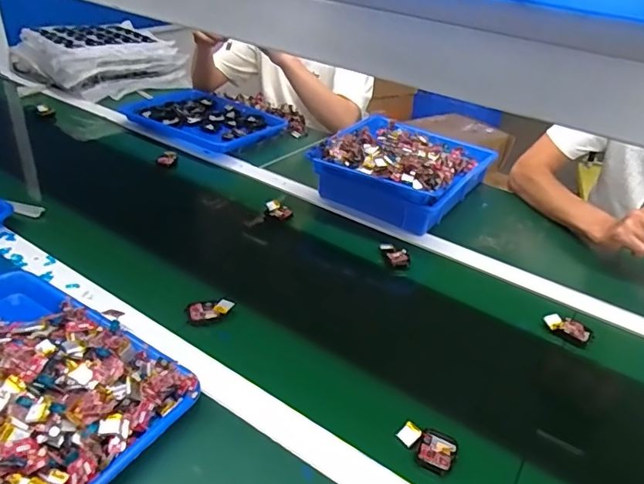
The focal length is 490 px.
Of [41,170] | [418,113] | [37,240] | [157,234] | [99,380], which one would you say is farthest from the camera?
[418,113]

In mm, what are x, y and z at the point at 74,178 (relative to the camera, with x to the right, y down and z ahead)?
(-713, -181, 1422)

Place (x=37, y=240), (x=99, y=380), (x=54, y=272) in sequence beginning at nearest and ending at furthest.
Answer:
(x=99, y=380) < (x=54, y=272) < (x=37, y=240)

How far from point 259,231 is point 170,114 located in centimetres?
43.8

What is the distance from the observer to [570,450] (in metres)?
0.994

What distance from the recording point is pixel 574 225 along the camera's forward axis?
875mm

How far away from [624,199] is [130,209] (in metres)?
1.308

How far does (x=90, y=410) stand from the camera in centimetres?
45.8

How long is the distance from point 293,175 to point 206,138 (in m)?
0.213

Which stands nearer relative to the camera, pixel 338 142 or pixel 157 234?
pixel 338 142

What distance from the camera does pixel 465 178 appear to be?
912 mm

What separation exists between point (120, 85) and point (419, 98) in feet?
5.776

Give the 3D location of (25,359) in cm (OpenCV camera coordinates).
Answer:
(-28.9, 11.5, 48.1)

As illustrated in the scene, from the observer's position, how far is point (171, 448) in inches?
18.65

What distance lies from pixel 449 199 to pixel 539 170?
0.753 ft

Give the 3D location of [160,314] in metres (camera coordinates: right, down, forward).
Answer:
(-0.330, 0.147, 1.007)

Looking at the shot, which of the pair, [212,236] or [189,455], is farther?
[212,236]

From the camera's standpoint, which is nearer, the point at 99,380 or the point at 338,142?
the point at 99,380

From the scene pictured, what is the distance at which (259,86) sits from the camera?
4.431 ft

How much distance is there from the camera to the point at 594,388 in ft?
3.522

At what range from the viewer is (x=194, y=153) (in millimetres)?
977

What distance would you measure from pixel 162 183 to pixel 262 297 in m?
0.466

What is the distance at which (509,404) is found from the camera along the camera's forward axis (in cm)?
104.4
